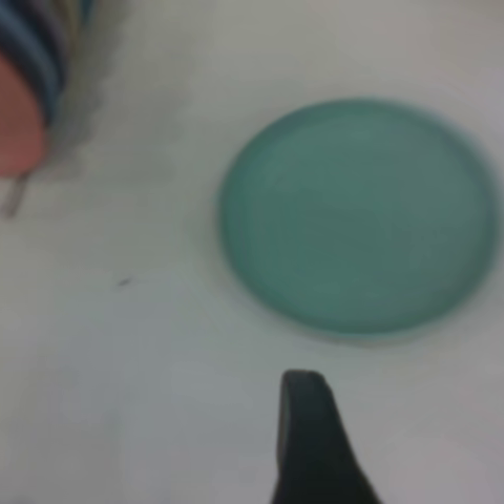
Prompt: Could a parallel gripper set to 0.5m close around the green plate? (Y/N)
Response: Y

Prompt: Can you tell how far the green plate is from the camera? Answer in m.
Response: 0.492m

